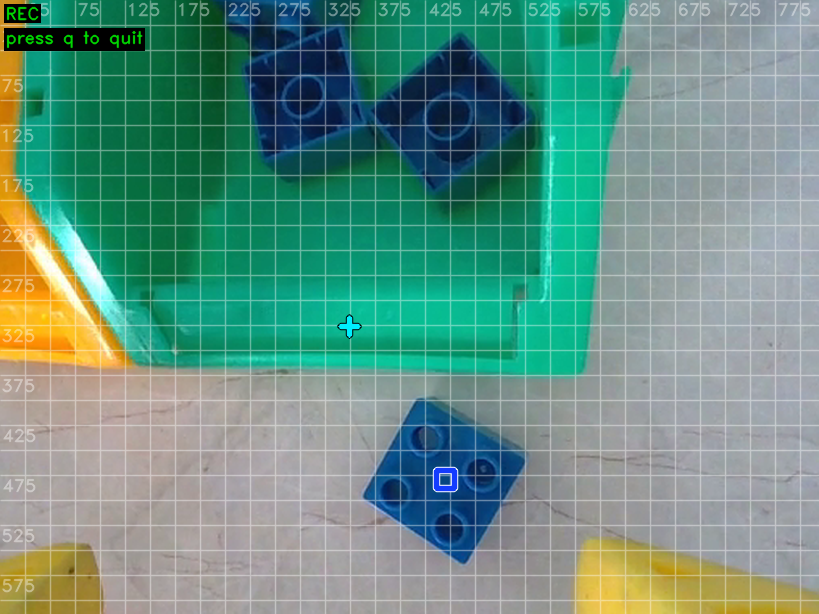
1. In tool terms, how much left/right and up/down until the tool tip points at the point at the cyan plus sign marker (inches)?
right: 0.2 in and up: 0.3 in
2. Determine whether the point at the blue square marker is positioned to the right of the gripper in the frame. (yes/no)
yes
